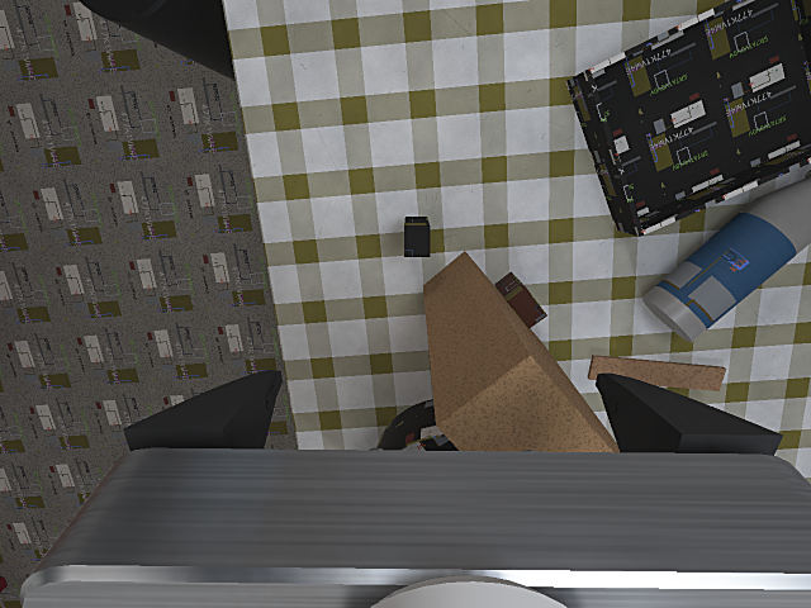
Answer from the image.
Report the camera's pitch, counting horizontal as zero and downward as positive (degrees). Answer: 74 deg
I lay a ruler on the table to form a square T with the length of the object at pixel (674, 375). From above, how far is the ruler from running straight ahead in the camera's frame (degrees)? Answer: 5 deg
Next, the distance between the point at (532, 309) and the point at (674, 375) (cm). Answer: 18.0cm
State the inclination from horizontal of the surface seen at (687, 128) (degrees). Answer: 0 deg
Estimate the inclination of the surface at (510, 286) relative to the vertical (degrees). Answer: 0 deg
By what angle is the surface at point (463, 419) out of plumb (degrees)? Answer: 90 deg
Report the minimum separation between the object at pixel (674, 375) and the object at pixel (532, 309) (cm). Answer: 8.3cm
